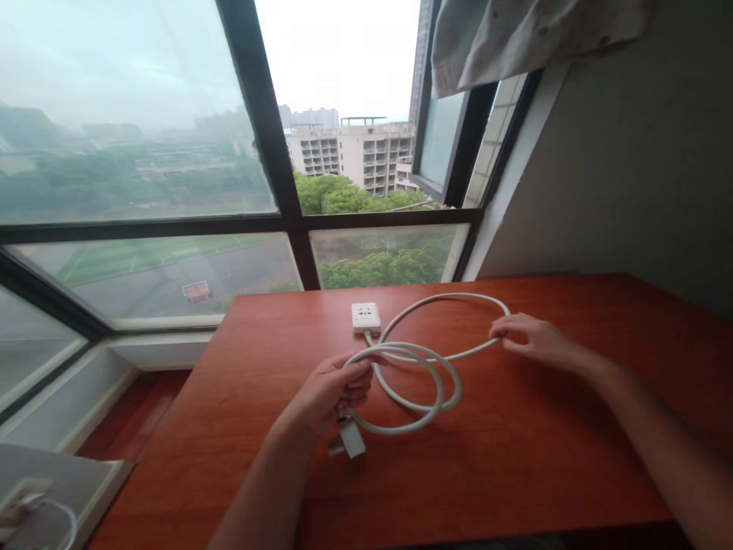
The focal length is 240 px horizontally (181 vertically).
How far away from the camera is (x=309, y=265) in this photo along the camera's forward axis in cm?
77.1

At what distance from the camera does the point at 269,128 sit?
1.554 feet

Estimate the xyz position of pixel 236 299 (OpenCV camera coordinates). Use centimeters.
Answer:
(-31.4, 7.9, 56.5)

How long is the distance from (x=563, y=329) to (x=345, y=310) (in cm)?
43.0

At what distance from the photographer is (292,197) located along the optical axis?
0.584 metres

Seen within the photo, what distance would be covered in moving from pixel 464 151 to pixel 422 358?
0.640 m

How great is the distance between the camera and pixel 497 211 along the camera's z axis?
0.639 meters

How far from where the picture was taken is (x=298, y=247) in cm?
70.7

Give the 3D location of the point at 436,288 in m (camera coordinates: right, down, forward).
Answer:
(0.185, 0.049, 0.660)

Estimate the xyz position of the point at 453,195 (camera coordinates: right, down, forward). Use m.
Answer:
(0.244, -0.297, 0.693)

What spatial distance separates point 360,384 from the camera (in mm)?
301

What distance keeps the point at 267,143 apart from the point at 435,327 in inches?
24.28

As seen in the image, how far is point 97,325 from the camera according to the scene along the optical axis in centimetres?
92.0

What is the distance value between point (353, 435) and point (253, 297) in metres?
0.426

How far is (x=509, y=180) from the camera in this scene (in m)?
0.580

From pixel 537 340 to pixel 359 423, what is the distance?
0.924 feet

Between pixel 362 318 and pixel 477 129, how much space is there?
2.055 ft

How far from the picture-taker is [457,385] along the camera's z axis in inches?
12.61
